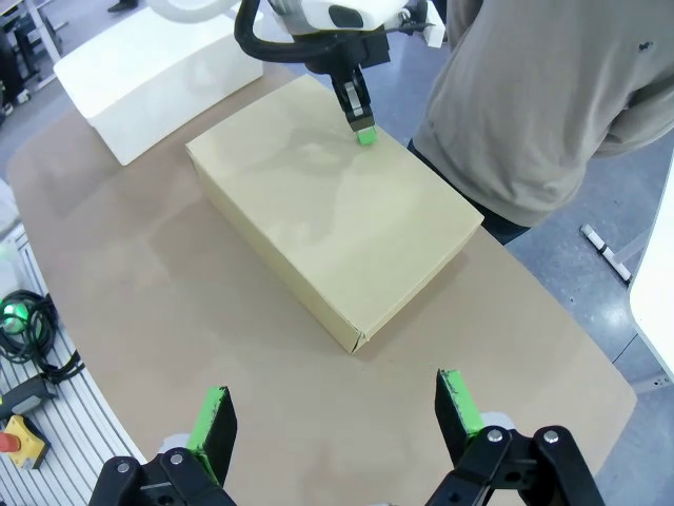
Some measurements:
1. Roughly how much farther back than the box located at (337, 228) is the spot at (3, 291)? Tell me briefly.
13.7 centimetres, approximately.
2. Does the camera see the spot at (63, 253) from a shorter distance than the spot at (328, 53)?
no
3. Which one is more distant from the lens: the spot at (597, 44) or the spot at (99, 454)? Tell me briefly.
The more distant is the spot at (99, 454).
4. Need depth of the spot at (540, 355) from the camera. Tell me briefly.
It's about 50.0 centimetres away.
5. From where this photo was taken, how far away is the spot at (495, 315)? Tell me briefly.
About 52.3 centimetres.
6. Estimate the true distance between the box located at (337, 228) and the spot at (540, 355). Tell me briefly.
About 35.5 centimetres, straight-line.
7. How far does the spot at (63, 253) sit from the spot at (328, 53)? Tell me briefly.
My estimate is 52.5 centimetres.
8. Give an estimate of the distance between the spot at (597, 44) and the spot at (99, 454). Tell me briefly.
I get 101.4 centimetres.
